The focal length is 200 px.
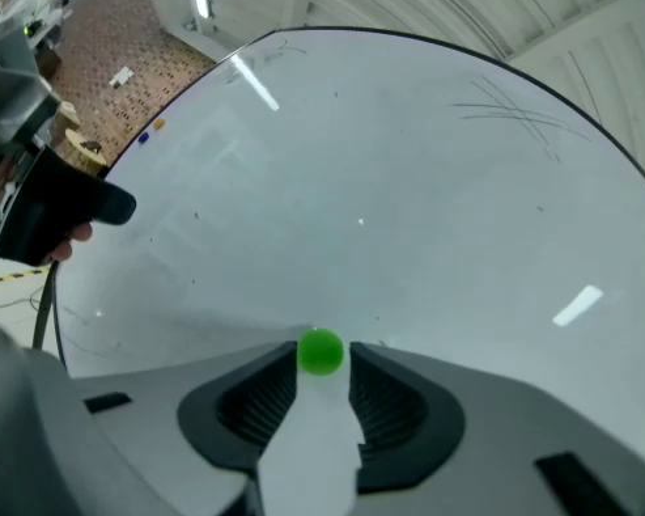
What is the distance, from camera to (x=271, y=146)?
0.180 m

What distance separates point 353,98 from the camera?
7.07 inches

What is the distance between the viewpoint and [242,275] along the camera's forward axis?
147mm

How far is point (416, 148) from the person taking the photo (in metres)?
0.147

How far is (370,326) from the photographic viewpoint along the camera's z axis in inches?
4.72

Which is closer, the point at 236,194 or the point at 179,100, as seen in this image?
the point at 236,194

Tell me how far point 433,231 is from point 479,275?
4.4cm

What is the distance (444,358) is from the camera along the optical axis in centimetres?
10.5

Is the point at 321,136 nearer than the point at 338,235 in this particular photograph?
No

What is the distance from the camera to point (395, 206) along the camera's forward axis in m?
0.137

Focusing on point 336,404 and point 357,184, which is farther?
point 357,184

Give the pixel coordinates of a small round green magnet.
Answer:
(319, 350)

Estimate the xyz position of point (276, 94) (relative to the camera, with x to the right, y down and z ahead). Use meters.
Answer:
(-0.062, -0.215, 0.211)

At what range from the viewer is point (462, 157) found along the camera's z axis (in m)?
0.136

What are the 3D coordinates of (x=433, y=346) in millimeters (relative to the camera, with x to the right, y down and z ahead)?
(68, 56, 109)

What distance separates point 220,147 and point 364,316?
23.7cm

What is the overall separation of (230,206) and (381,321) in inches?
6.18

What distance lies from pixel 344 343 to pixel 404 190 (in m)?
0.118
